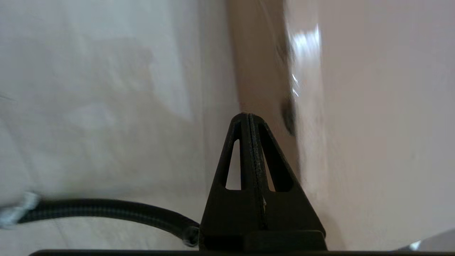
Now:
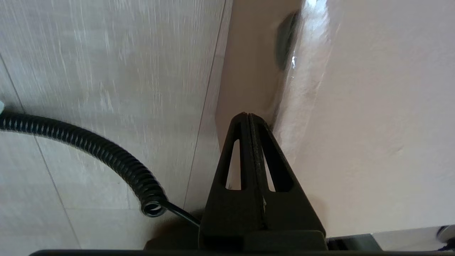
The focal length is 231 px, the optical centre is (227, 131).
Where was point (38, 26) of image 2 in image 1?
[52, 119]
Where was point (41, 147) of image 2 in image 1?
[62, 229]
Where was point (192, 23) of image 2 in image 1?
[180, 85]
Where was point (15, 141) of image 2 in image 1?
[38, 229]
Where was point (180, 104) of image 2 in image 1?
[185, 157]
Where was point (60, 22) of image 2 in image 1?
[69, 112]
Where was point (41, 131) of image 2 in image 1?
[61, 212]
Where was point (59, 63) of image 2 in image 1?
[72, 146]
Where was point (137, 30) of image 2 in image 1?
[134, 102]
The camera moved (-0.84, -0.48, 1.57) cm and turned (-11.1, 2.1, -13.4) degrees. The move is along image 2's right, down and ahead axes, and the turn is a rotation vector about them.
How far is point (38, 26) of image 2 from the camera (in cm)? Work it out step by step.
Same point in image 1: (52, 119)
Lens distortion: small
Corrected for the turn = (52, 119) rotated by (11.1, -2.1, 13.4) degrees = (43, 27)
Parallax in x = 43 - 38 = 5 px, too small to triangulate
Depth ~ 20.4 cm
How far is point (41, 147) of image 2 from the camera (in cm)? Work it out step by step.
Same point in image 1: (62, 229)
Lens distortion: small
Corrected for the turn = (62, 229) rotated by (11.1, -2.1, 13.4) degrees = (44, 142)
Parallax in y = 142 - 147 = -5 px, too small to triangulate
Depth ~ 28.4 cm
